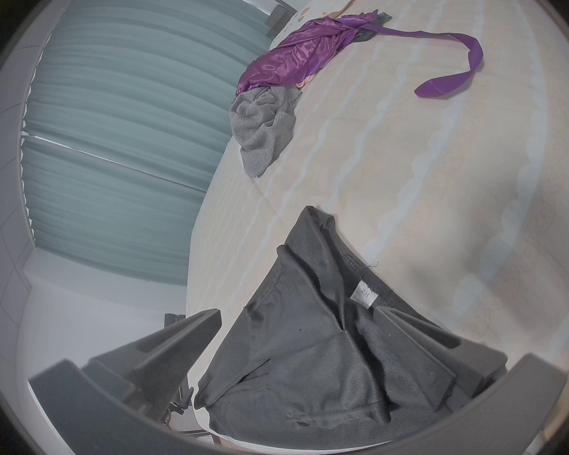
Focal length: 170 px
The distance between the camera and the spot at <221, 335> comes out to 341 millimeters.
From the viewpoint of this photo, the spot at <207, 355> is 399 millimeters away.
The picture puts the spot at <210, 321> at a depth of 77 millimeters.
The spot at <250, 309> appears at a camera distance of 221 millimeters.
From the camera's viewpoint, the closer of the spot at <152, 246> and the spot at <271, 97> is the spot at <271, 97>.
Measured point to point, the spot at <207, 355> and the spot at <271, 97> are 694 millimeters apart.
From where the picture was taken, the spot at <174, 280> is about 2183 millimeters away.
